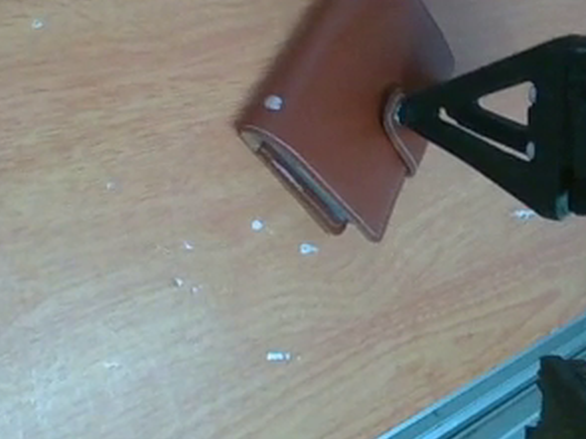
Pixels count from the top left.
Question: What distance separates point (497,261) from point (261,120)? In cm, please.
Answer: 18.3 centimetres

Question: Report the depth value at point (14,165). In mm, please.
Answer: 245 millimetres

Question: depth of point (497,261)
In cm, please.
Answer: 42.7 centimetres

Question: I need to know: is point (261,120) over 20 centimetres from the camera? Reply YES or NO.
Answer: YES

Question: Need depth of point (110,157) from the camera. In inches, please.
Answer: 10.6 inches

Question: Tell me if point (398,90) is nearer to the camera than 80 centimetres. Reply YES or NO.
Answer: YES

